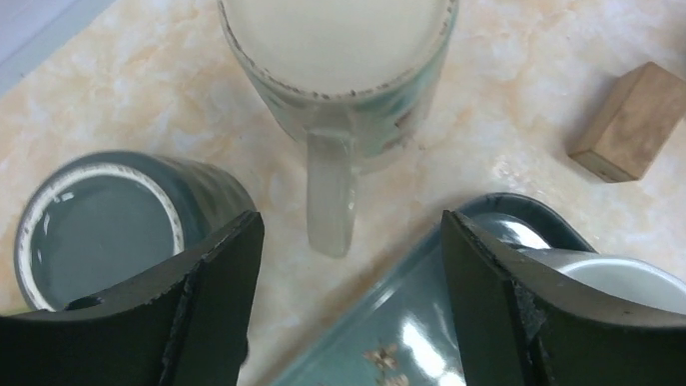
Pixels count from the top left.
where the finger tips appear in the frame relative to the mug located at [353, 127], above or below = Below
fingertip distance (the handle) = 0.031 meters
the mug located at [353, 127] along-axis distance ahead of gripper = 0.027 meters
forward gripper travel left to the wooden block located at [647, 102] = 0.093 meters
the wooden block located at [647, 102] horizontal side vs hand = Right
